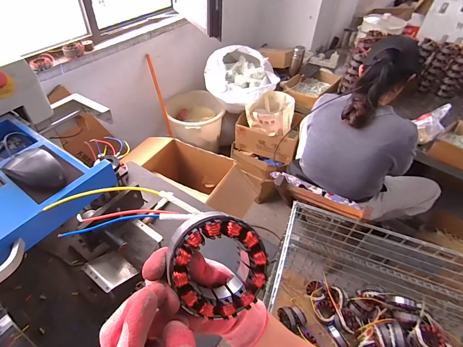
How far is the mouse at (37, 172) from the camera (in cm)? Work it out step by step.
Edge pixels: (10, 158), (65, 184)
True size ~ 9.6 cm
Apparent size = sqrt((65 - 10)**2 + (184 - 158)**2) = 61 px
Focal length ~ 280 px
Depth = focal length * true size / apparent size = 280 * 9.6 / 61 = 44.1 cm
